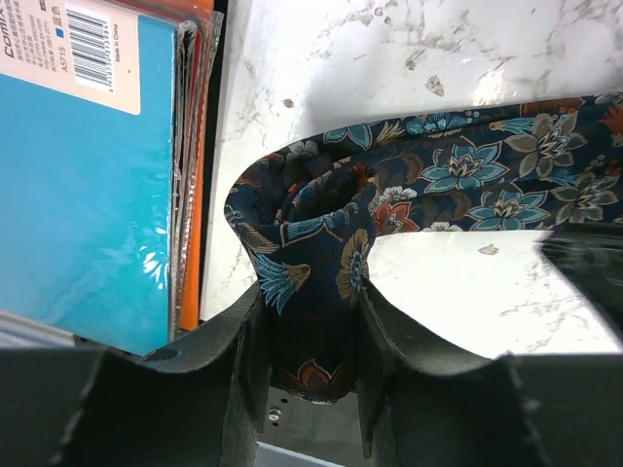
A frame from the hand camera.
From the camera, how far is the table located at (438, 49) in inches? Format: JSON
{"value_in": 7.0}

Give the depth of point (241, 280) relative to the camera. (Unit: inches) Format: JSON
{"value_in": 10.8}

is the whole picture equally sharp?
no, the patterned cloth is fairly clear but the dark shape at the right edge is blurry.

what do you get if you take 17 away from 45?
45 minus 17 is 28.

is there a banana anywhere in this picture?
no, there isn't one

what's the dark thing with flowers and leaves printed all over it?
a folded strip of patterned fabric, like a tie

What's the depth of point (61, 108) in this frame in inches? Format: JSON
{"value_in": 6.8}

